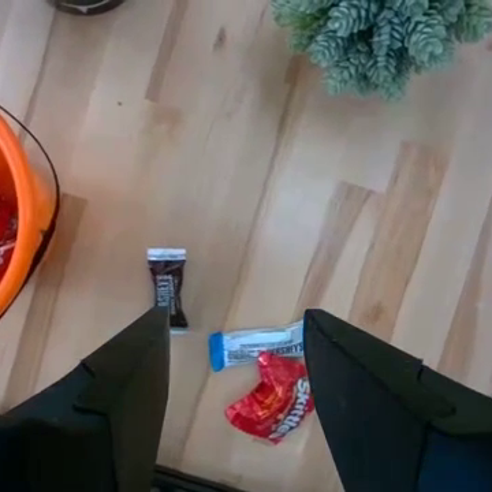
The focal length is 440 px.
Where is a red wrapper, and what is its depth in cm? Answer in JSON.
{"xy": [268, 414], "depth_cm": 35.9}
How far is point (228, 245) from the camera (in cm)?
37.7
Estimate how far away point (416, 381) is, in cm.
6.9
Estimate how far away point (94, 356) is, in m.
0.078
